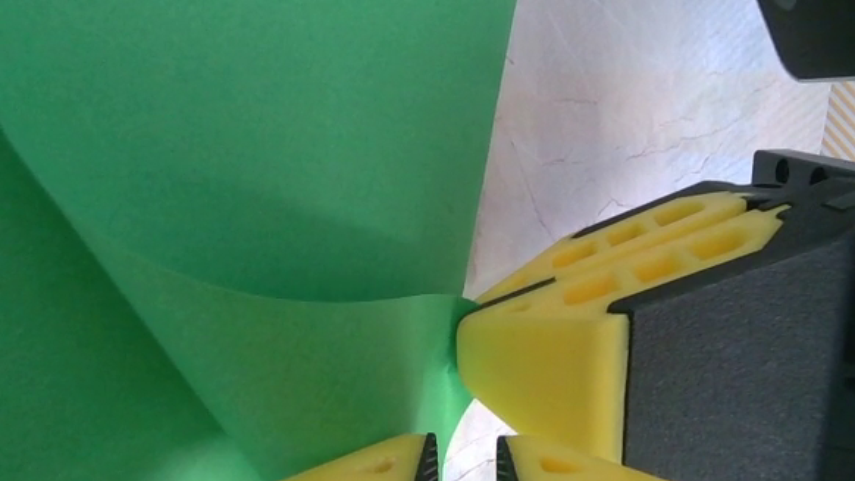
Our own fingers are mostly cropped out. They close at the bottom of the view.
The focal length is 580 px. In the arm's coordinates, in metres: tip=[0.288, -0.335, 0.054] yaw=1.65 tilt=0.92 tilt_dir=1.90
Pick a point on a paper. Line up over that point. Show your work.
Paper: pixel (265, 113)
Where the gripper would land: (376, 422)
Offset right in the image ≈ -0.009 m
Offset up in the image ≈ 0.055 m
Image right, in the arm's axes = (cos(yaw), sin(yaw)) = (cos(1.65), sin(1.65)) = (-0.079, 0.997)
Image up, in the arm's axes = (-sin(yaw), cos(yaw)) = (-0.997, -0.079)
Move = offset right · image right + offset up · image up = -0.009 · (-0.079, 0.997) + 0.055 · (-0.997, -0.079) = (-0.054, -0.013) m
Target = tip + move = (0.288, -0.335) + (-0.054, -0.013) = (0.234, -0.348) m
Length of the move = √((-0.054)² + (-0.013)²) = 0.056 m
Lined up before moving (within 0.02 m)? 0.056 ≥ 0.02, so no
